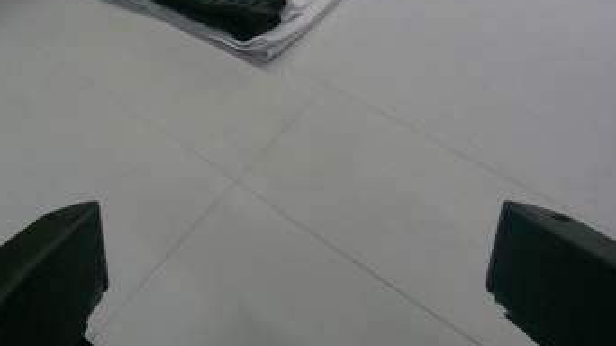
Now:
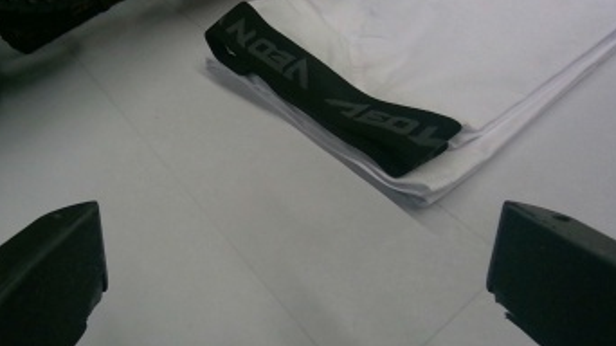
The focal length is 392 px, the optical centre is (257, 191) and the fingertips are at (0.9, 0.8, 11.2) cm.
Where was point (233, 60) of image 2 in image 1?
out of view
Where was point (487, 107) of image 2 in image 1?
out of view
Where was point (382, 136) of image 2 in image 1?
[230, 10]
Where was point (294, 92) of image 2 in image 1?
out of view
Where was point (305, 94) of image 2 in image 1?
out of view
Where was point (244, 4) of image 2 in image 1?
out of view
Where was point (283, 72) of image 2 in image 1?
out of view
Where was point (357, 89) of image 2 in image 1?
out of view
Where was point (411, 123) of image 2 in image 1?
[250, 0]
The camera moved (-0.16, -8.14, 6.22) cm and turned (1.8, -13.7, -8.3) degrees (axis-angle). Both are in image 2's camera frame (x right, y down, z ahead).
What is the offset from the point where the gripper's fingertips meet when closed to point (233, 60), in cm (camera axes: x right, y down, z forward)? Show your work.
Same point in image 1: out of view, so can't triangulate
Depth ≈ 25.4 cm
Right of the camera = (x − centre x) × depth ÷ focal length = (233 − 257) × 25.4 ÷ 392 = -1.6 cm
Down from the camera = (y − centre y) × depth ÷ focal length = (60 − 191) × 25.4 ÷ 392 = -8.5 cm
From the fingertips = (right, down, depth) − fingertips = (-1.6, -8.5, 25.4) − (0.9, 0.8, 11.2) = (-2.5, -9.3, 14.2) cm
Between the fingers? no
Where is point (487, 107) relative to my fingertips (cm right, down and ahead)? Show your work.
Same point in image 1: out of view, so can't triangulate
Depth ≈ 21.2 cm
Right of the camera = (x − centre x) × depth ÷ focal length = (487 − 257) × 21.2 ÷ 392 = 12.4 cm
Down from the camera = (y − centre y) × depth ÷ focal length = (107 − 191) × 21.2 ÷ 392 = -4.5 cm
From the fingertips = (right, down, depth) − fingertips = (12.4, -4.5, 21.2) − (0.9, 0.8, 11.2) = (11.5, -5.3, 10.0) cm
Between the fingers? no
